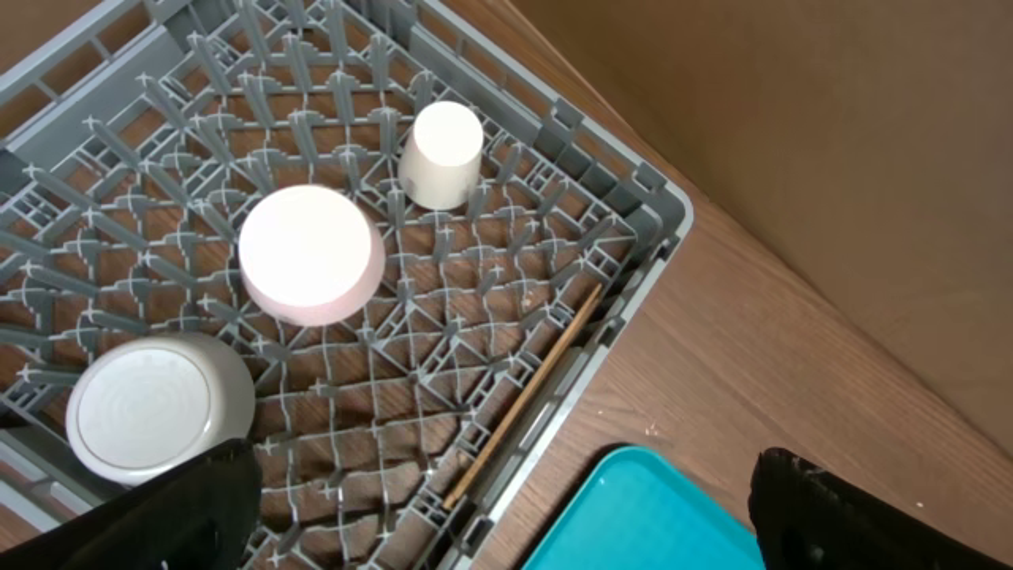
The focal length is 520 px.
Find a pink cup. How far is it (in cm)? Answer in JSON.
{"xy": [311, 252], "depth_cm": 39.9}
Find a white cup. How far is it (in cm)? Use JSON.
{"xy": [440, 154], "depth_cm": 41.7}
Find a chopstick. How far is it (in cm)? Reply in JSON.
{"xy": [523, 395], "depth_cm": 48.0}
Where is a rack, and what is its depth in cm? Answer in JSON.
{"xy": [635, 189], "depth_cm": 49.5}
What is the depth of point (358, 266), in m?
0.41
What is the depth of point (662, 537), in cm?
49.8
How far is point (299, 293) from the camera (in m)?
0.39
